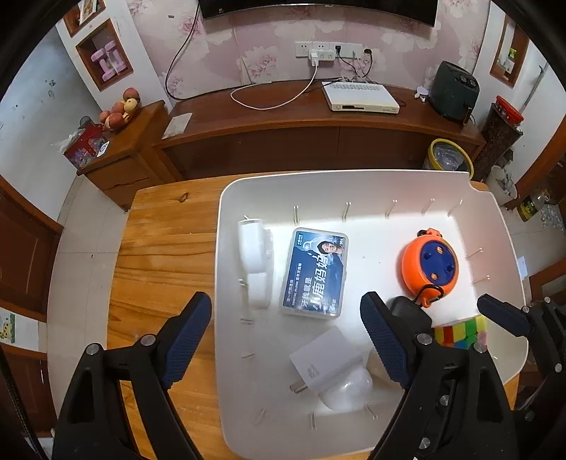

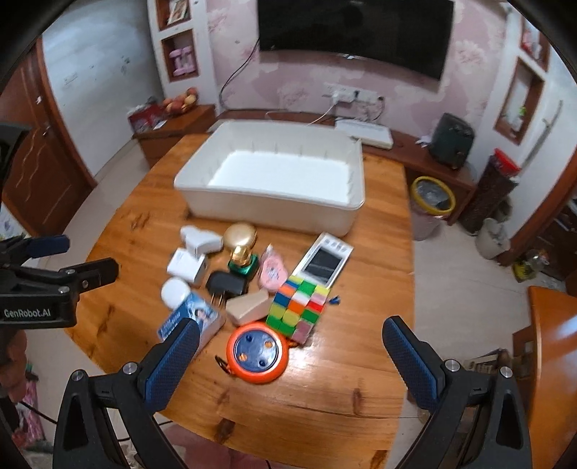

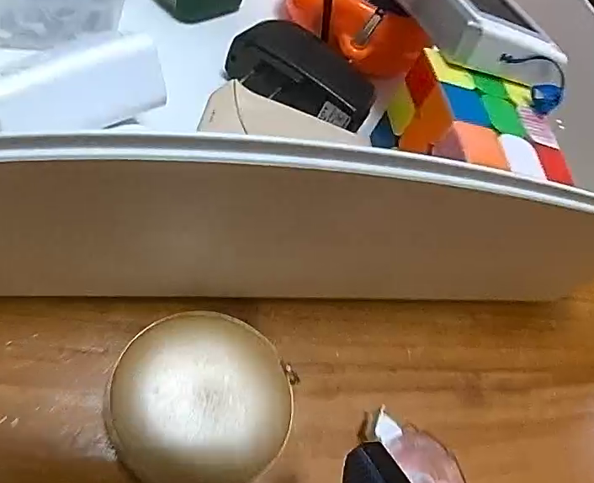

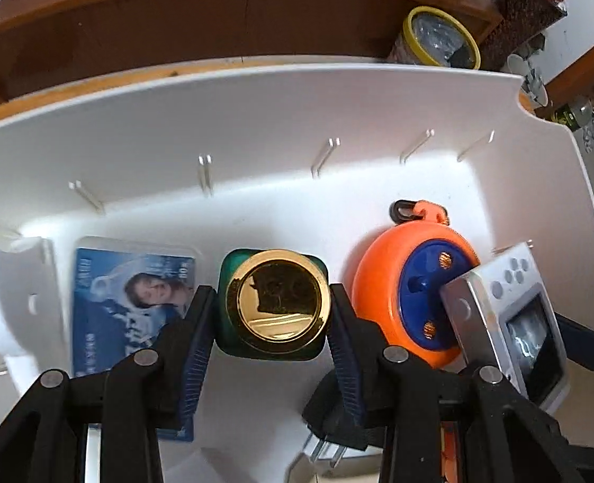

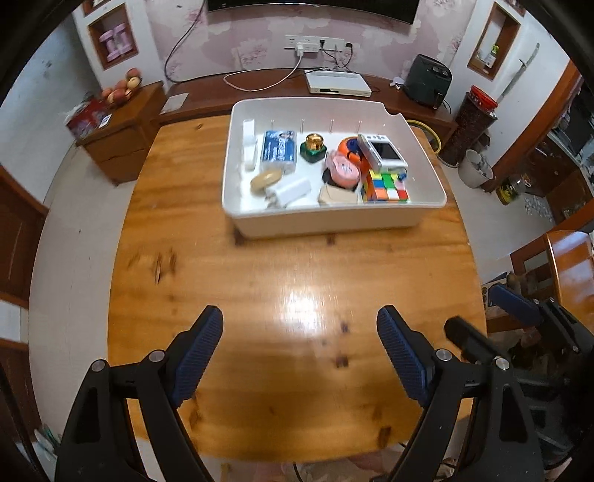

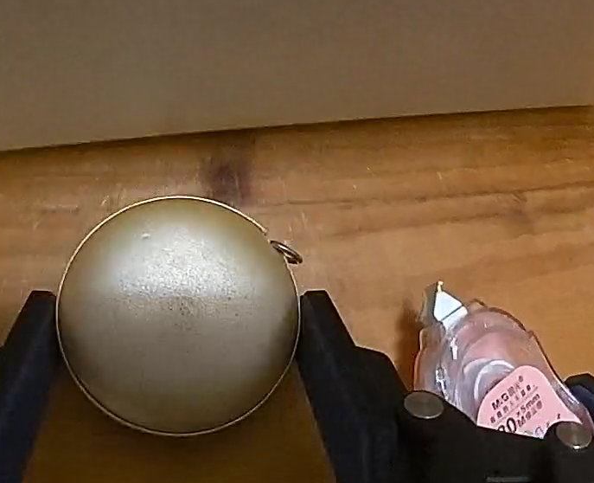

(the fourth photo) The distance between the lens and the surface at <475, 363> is 11.6 cm.
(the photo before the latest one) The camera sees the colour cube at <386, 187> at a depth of 30.8 cm.
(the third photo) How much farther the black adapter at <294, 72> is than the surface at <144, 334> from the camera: 5.5 cm.
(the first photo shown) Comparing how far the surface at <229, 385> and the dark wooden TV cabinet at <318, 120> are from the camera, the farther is the dark wooden TV cabinet at <318, 120>.
